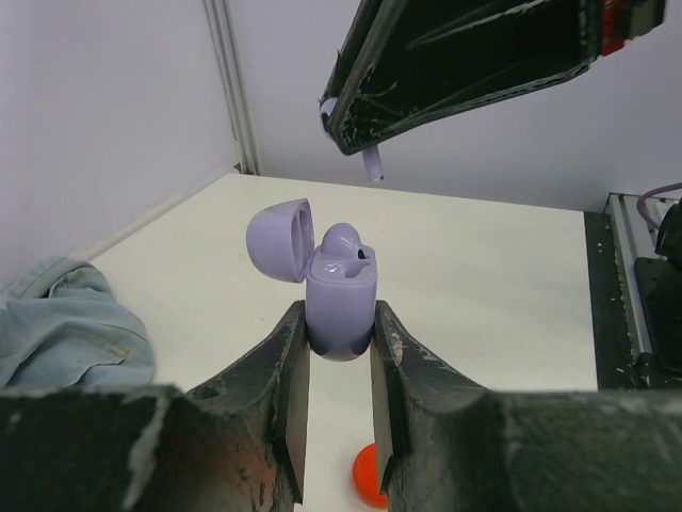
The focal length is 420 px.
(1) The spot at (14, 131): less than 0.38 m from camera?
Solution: no
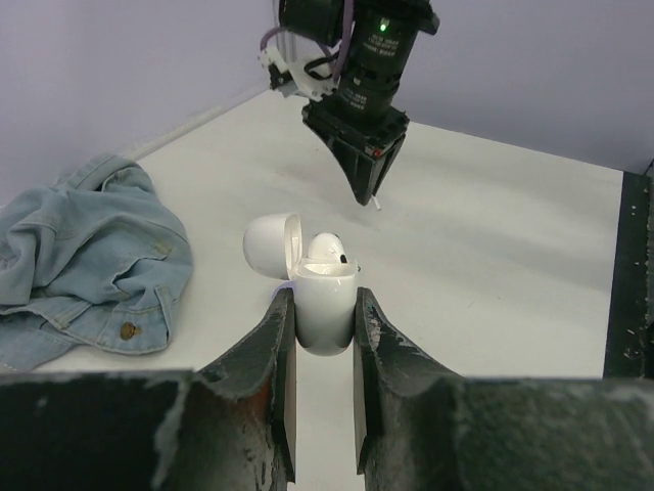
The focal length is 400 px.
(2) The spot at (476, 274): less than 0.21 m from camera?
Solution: no
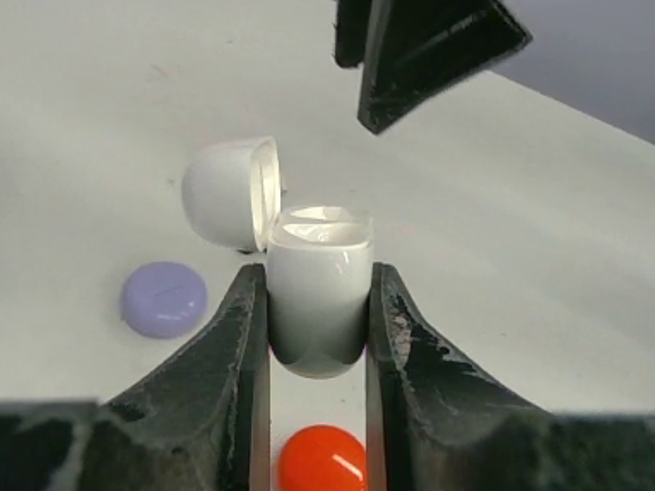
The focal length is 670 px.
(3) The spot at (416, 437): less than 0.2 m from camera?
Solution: yes
